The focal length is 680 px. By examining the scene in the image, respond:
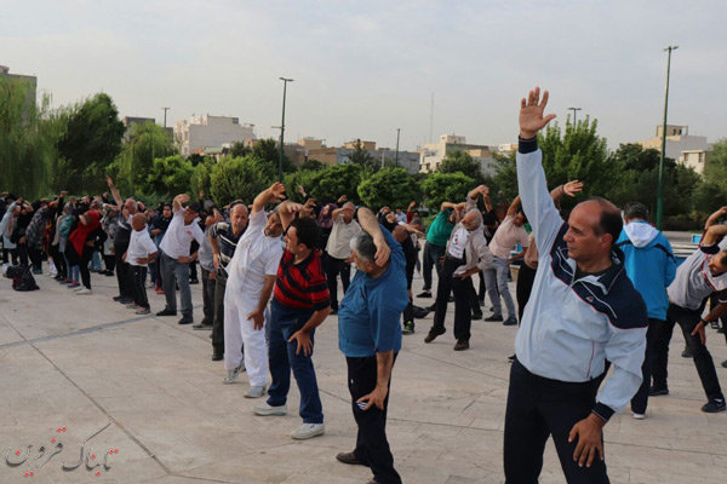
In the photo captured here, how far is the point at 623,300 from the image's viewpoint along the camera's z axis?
2.71 metres

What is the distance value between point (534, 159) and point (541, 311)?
67 cm

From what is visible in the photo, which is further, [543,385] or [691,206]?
[691,206]

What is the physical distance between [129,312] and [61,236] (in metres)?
3.86

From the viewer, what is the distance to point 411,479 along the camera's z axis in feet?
14.1

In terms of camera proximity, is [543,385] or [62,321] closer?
[543,385]

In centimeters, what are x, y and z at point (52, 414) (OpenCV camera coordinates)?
(-248, 138, 541)

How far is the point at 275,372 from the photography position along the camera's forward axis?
216 inches

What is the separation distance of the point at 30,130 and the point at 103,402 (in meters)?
31.2

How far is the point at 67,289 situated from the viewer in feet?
41.1

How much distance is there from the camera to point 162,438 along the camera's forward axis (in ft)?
16.3

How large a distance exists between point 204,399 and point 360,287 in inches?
104

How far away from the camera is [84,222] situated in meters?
12.0

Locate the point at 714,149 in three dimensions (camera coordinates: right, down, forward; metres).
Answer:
(29.15, -7.70, 56.25)

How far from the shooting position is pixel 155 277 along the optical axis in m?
13.3

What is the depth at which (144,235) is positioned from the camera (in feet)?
33.6

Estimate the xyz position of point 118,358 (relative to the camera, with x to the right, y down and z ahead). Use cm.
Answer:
(-267, 127, 737)

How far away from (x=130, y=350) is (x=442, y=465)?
15.0 feet

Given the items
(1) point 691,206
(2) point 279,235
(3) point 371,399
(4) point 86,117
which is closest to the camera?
(3) point 371,399

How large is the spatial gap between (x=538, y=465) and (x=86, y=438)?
3.38 meters

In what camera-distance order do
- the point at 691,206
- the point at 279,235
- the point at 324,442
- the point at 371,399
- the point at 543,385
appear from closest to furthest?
1. the point at 543,385
2. the point at 371,399
3. the point at 324,442
4. the point at 279,235
5. the point at 691,206

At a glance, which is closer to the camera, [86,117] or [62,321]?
[62,321]

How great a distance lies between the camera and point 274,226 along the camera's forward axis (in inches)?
237
